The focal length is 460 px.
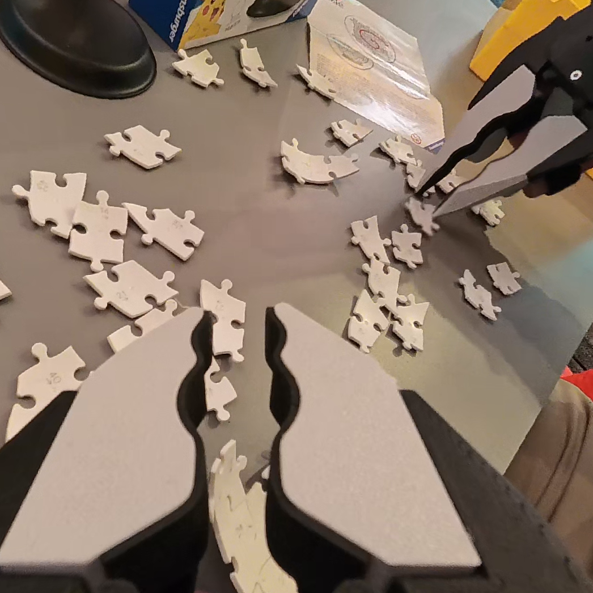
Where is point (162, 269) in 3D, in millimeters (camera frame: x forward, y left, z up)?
(221, 68, 12)

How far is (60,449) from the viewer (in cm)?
7.3

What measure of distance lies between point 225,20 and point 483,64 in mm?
392

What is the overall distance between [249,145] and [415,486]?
0.900ft

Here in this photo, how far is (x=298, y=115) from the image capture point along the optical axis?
36.2 centimetres

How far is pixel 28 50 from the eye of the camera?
241 millimetres

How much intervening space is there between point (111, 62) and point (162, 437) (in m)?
0.255

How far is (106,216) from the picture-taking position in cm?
21.4

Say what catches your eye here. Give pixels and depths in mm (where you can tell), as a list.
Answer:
- yellow bin [543,9]
- black oval stand [72,35]: 256 mm

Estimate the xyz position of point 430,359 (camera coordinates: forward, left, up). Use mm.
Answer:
(295, -80, -41)

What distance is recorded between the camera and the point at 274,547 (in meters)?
0.070

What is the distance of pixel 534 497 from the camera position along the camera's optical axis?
33.3 centimetres

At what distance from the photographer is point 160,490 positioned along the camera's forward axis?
6.7cm

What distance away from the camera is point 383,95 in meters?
0.456
